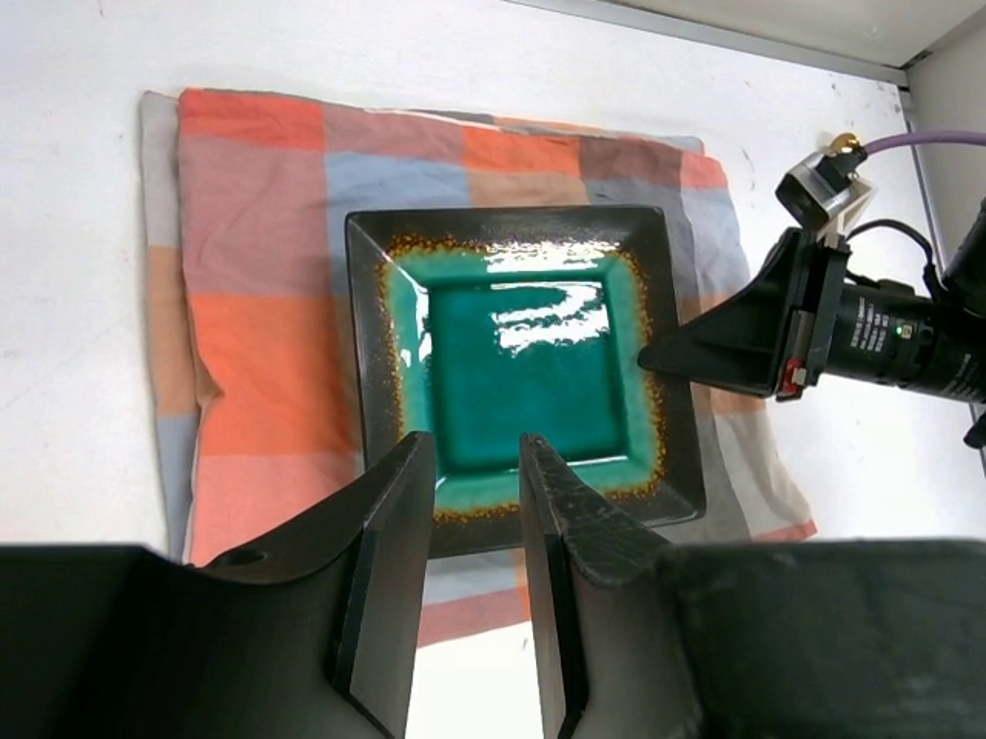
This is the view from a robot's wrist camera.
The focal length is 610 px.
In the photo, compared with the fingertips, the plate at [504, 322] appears higher.
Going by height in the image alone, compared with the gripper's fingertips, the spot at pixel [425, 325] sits higher.
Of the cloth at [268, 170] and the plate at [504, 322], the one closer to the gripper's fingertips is the plate.
